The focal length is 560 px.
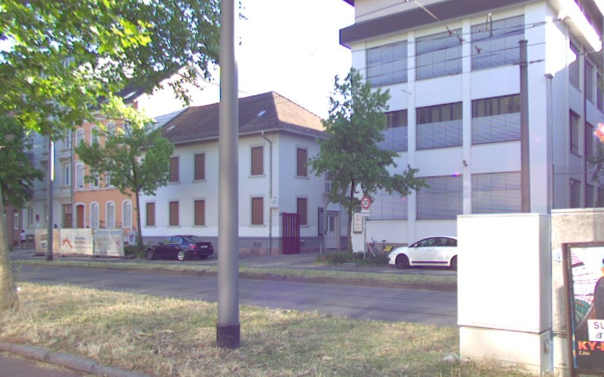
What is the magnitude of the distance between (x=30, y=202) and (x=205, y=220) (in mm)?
24505

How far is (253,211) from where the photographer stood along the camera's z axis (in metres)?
37.6

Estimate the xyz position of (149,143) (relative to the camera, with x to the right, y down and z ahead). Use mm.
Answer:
(-10011, -2817, 38150)

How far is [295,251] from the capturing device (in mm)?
36980

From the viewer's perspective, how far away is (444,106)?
29860mm

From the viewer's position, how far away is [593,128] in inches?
1388

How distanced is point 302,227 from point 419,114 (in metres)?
11.6

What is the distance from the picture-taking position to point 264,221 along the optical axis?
36.8 metres

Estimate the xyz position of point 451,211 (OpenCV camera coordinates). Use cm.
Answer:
(782, 116, 2899)

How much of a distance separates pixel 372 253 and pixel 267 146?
13332mm

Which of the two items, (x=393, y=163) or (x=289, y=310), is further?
(x=393, y=163)

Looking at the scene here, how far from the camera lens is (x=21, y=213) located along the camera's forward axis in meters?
57.0

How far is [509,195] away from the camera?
27.1m

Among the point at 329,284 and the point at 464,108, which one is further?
the point at 464,108

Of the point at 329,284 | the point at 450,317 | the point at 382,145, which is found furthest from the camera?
the point at 382,145

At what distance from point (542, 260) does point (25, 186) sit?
194 feet

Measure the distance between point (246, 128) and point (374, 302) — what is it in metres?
27.3

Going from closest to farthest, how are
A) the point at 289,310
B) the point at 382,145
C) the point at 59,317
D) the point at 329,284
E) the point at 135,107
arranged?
the point at 59,317 → the point at 289,310 → the point at 329,284 → the point at 382,145 → the point at 135,107

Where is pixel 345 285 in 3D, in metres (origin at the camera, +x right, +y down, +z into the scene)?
(1.29, 2.74, 16.28)

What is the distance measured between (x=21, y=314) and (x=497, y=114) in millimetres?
24416

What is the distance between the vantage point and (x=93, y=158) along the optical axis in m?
36.4

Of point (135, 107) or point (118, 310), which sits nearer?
point (118, 310)

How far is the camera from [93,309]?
9114 mm
